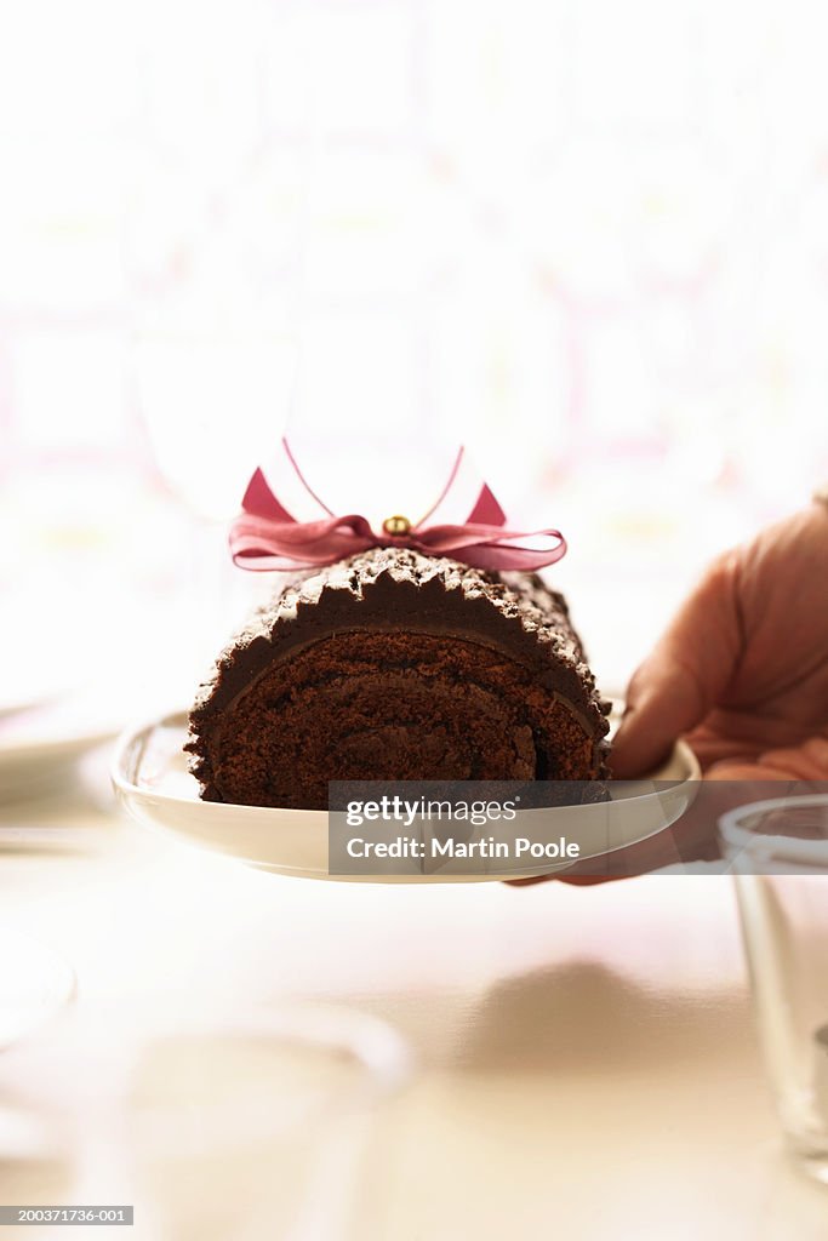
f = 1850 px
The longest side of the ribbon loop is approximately 0.126 m.
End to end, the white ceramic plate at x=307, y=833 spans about 0.180 m.
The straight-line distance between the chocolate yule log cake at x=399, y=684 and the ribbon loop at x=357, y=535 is 0.096 m.
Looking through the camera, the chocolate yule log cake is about 0.627 m away.
